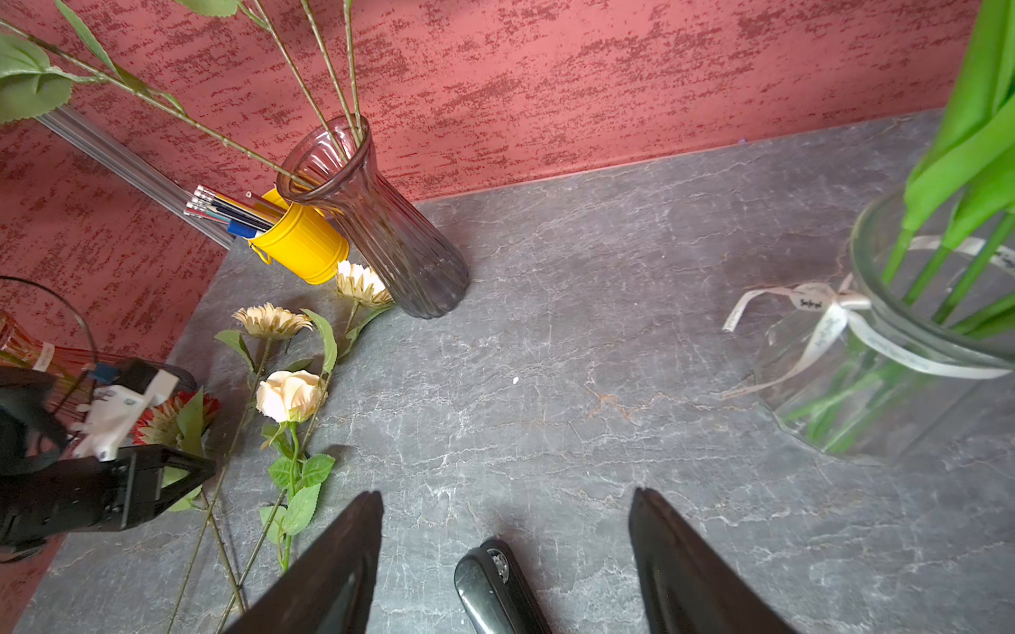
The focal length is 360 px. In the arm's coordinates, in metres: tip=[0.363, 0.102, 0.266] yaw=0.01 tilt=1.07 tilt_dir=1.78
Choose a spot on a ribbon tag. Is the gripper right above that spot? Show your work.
Ribbon tag: pixel (810, 303)
Going straight down, the gripper lands at: (607, 542)
Error right in the image ≈ 0.151 m
Error up in the image ≈ 0.114 m
Image right, in the arm's axes = (cos(yaw), sin(yaw)) = (cos(0.01), sin(0.01)) = (1.000, 0.010)
Image up, in the arm's axes = (-sin(yaw), cos(yaw)) = (-0.010, 1.000)
Move = error right × image right + error up × image up = 0.151 × (1.000, 0.010) + 0.114 × (-0.010, 1.000) = (0.150, 0.116) m
Target = tip + move = (0.363, 0.102) + (0.150, 0.116) = (0.513, 0.218) m
Distance to move = √(0.150² + 0.116²) = 0.190 m
Lined up (within 0.02 m)? 0.190 ≥ 0.02, so no
